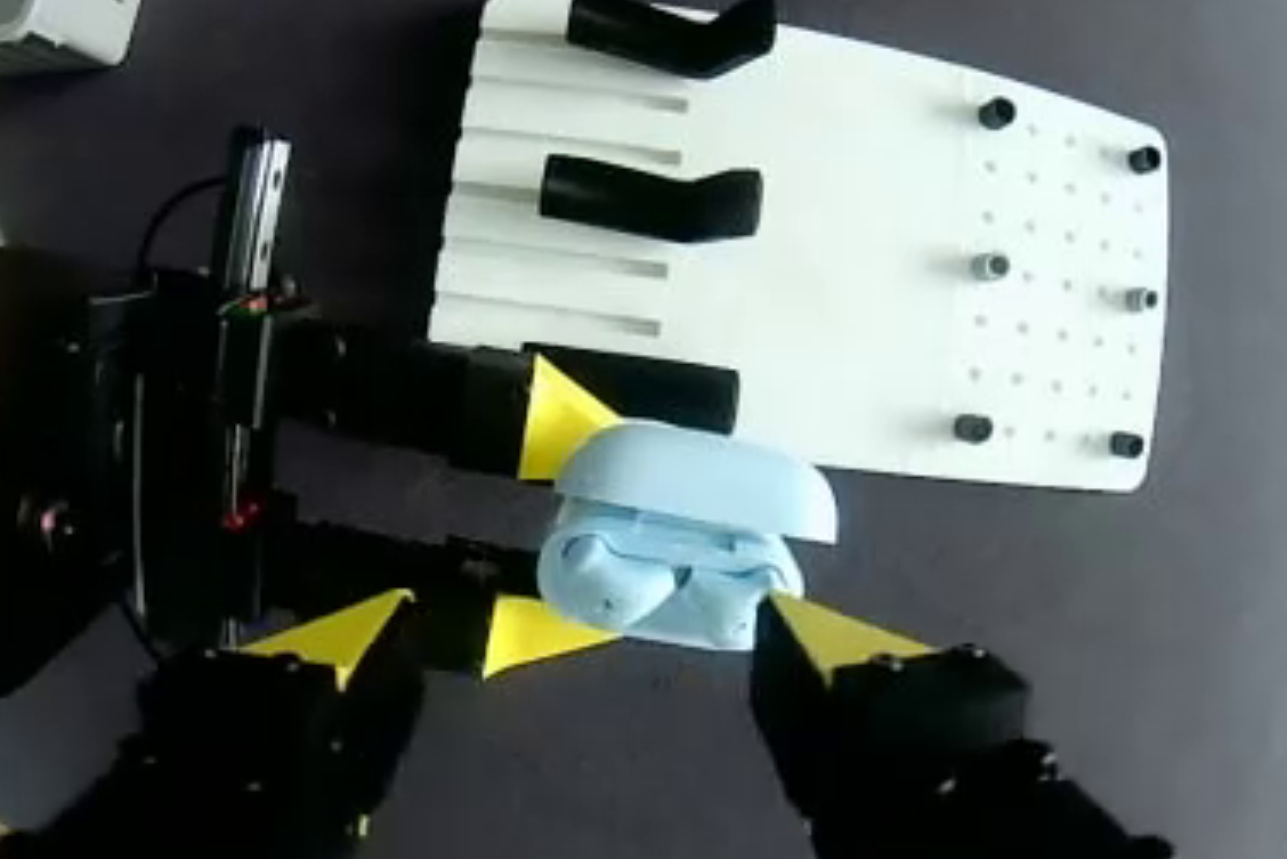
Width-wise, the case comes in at 0.046 m.
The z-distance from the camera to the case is 0.125 m.
